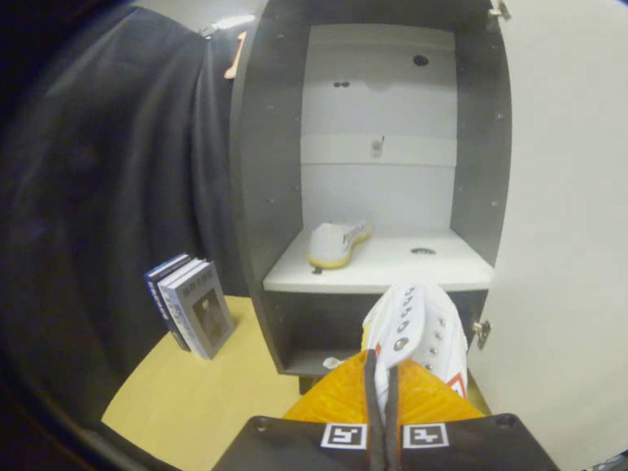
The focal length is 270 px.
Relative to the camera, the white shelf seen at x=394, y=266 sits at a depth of 14.9 inches.
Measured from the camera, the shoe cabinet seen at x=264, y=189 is 14.7 inches away.
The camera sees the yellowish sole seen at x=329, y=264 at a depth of 15.0 inches.
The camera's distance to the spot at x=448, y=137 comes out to 19.4 inches.
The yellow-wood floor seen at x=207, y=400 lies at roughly 17.2 inches from the camera.
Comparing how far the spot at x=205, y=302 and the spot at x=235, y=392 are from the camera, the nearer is the spot at x=235, y=392.
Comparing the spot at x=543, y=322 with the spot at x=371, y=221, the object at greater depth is the spot at x=371, y=221.
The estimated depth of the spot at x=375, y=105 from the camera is 19.9 inches.
